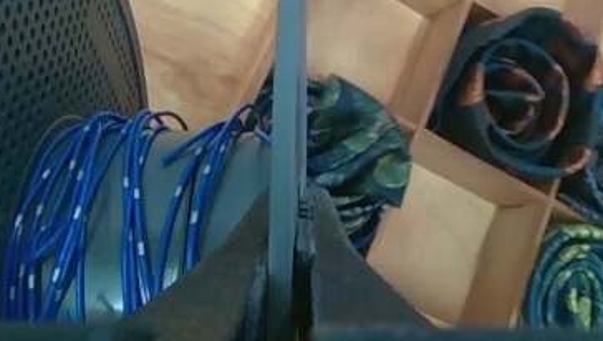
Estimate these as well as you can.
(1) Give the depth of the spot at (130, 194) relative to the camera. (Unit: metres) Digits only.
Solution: 0.161
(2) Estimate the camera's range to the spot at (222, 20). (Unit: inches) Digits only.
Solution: 15.3
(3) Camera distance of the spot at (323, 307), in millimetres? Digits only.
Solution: 85
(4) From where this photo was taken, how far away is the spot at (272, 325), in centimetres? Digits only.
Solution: 8.1
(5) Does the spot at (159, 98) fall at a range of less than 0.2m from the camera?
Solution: nope
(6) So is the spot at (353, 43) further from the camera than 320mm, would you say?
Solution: yep
